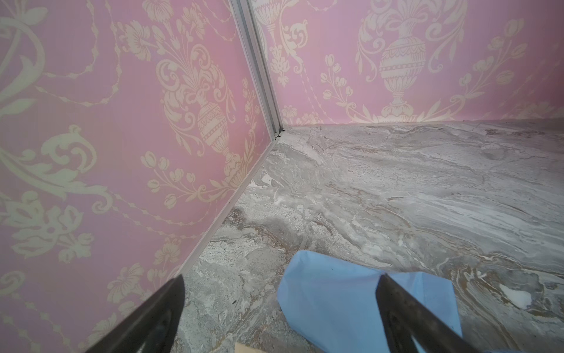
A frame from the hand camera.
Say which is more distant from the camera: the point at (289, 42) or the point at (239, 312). the point at (289, 42)
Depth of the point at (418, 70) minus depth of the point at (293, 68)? roughly -10.2 centimeters
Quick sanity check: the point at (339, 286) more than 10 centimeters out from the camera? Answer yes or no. yes
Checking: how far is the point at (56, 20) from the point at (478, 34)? roughly 59.8 centimeters
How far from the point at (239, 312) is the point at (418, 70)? roughly 51.0 centimeters
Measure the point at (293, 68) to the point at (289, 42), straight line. roughly 5.4 centimeters
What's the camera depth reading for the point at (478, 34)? roughly 33.7 centimeters
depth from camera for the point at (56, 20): roughly 21.4 centimeters
